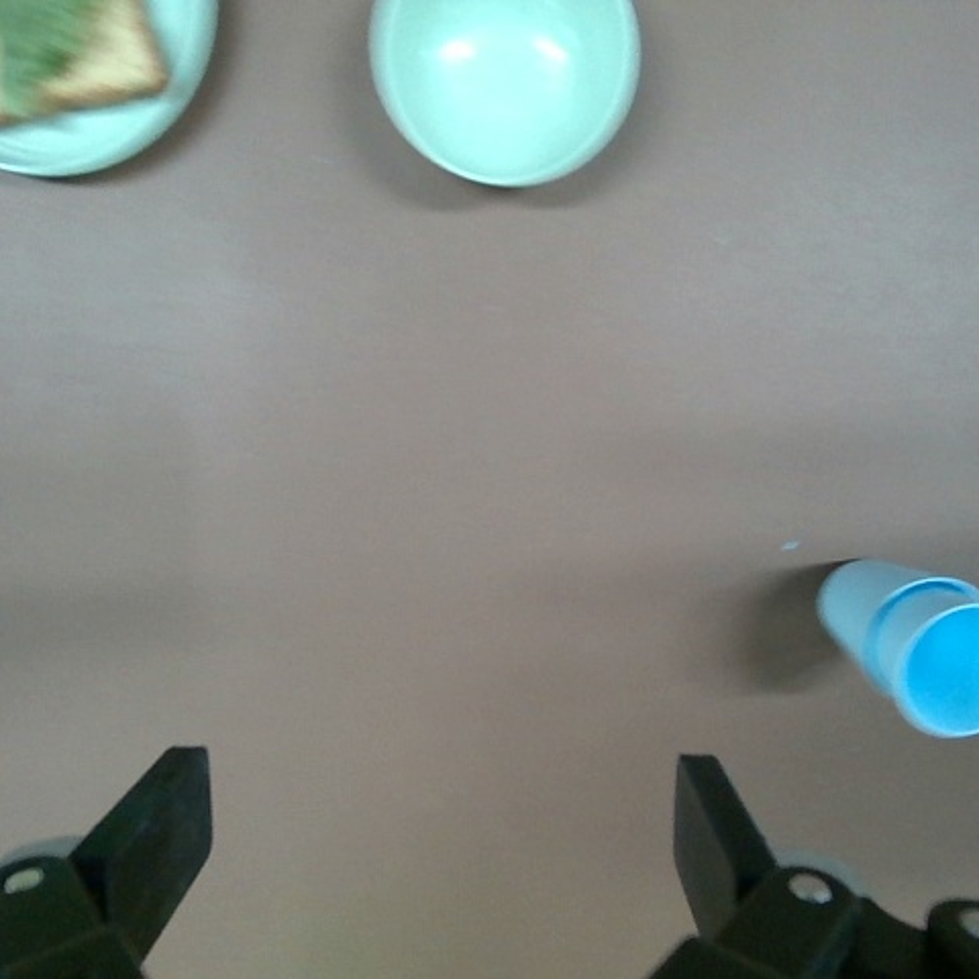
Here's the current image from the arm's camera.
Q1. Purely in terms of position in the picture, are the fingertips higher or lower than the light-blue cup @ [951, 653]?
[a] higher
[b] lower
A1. b

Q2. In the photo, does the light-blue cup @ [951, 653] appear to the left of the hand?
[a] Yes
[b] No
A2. b

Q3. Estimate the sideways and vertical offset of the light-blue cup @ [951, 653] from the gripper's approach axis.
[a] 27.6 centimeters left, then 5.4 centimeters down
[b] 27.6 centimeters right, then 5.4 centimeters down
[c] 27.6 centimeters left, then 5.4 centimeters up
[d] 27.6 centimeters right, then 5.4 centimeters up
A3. b

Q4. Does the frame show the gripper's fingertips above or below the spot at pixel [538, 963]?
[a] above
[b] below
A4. a

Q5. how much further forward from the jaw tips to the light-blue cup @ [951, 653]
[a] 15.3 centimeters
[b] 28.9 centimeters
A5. b

